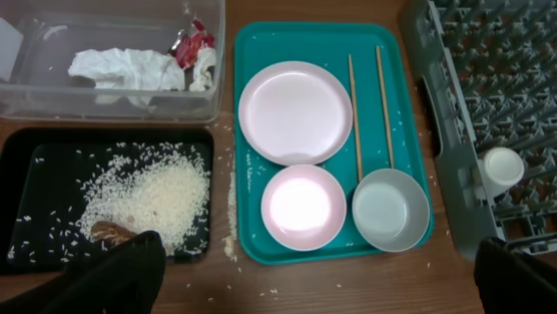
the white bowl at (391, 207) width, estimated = 11.9 cm.
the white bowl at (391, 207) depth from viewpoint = 52.1 cm.
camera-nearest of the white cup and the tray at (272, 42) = The white cup.
